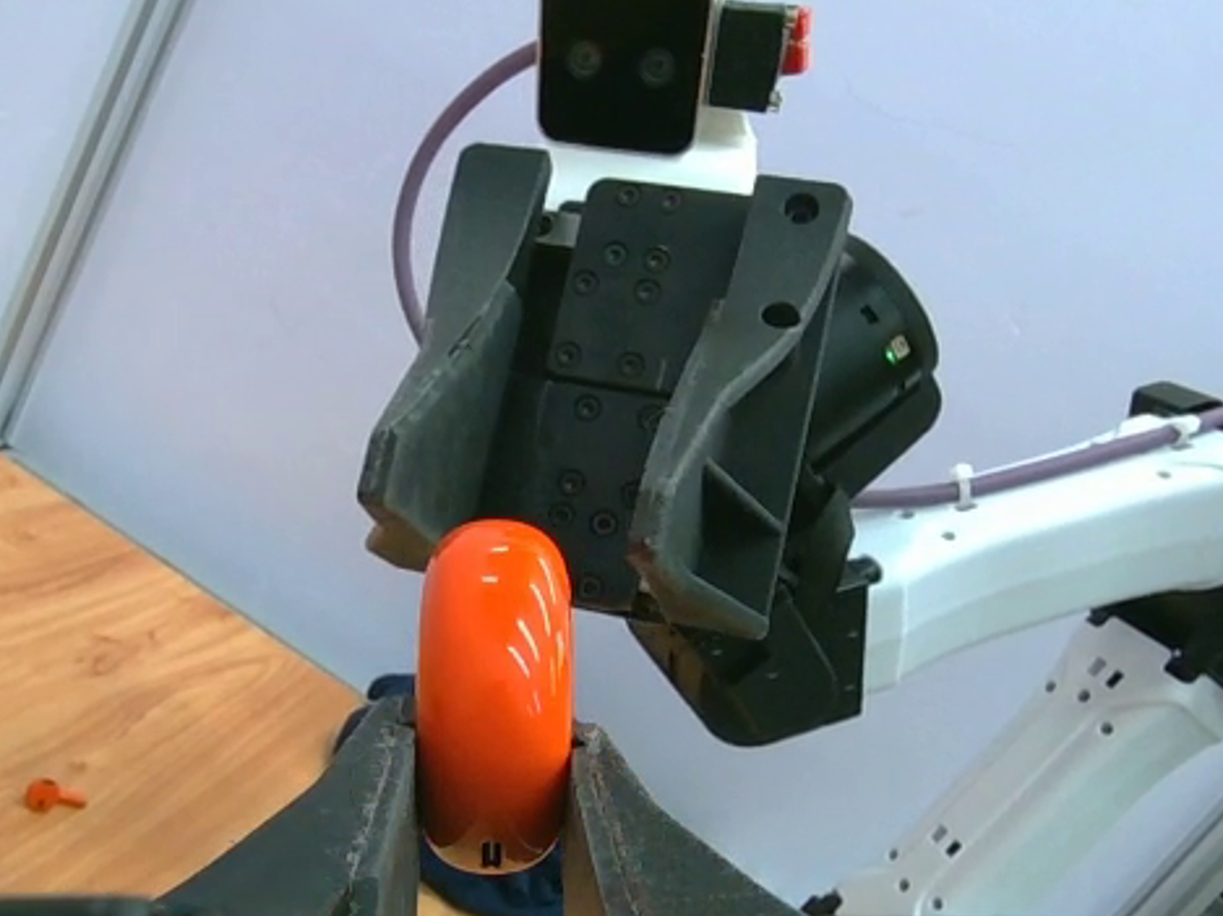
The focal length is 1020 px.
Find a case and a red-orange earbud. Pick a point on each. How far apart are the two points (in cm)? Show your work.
Case: at (496, 679), depth ≈ 12.2 cm
Red-orange earbud: at (45, 794), depth ≈ 49.7 cm
Gap in the image plane ≈ 23.7 cm
Depth gap = 49.7 - 12.2 = 37.5 cm
Total distance = √(gap in the image plane² + depth gap²) = √(23.7² + 37.5²) = 44.4 cm
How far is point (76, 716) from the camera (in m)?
0.58
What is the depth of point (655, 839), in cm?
9.7
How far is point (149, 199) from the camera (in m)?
0.84
